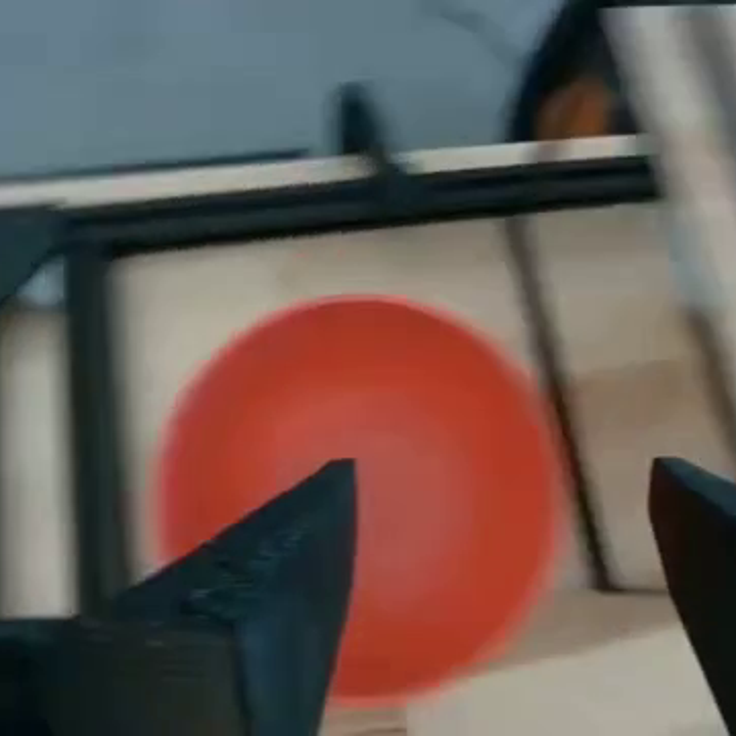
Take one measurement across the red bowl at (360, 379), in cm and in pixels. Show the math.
Physical size ≈ 16.7 cm
Edges: (216, 356), (524, 616)
Size in the image = √((524 - 216)² + (616 - 356)²) = 403 px
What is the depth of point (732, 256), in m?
0.210
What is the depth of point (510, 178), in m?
0.366
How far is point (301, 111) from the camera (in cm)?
136.6
